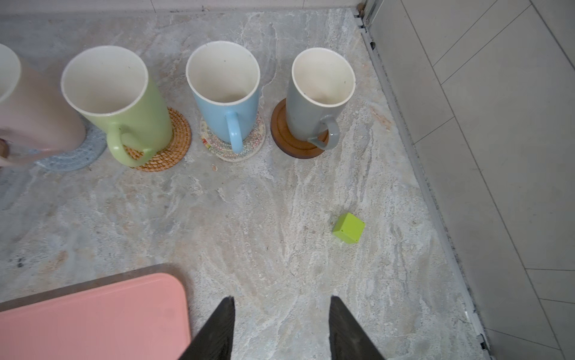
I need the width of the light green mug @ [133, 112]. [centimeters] 7.5 cm
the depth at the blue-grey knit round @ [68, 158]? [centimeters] 28.8 cm
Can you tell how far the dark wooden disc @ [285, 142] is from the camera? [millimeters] 328 mm
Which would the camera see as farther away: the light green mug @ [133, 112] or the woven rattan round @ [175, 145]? The woven rattan round
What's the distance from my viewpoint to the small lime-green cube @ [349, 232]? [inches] 11.2 in
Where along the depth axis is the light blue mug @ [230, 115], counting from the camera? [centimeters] 22.8 cm
